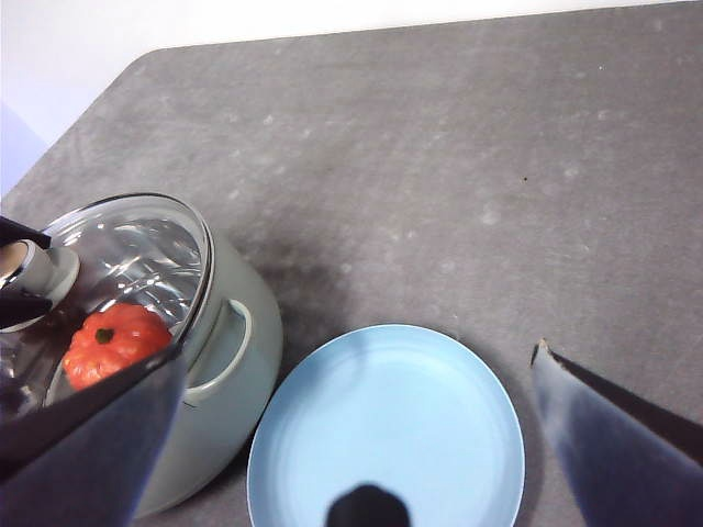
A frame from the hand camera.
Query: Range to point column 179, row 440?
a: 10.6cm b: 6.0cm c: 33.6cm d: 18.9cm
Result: c
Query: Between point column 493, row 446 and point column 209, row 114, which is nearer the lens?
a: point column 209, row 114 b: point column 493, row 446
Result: b
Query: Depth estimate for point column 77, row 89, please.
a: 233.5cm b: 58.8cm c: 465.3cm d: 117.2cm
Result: d
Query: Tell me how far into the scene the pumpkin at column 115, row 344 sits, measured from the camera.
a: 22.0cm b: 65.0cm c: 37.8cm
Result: c
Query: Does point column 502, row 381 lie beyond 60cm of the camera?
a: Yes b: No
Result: b
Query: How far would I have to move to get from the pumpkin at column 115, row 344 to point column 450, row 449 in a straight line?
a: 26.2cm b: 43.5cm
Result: a
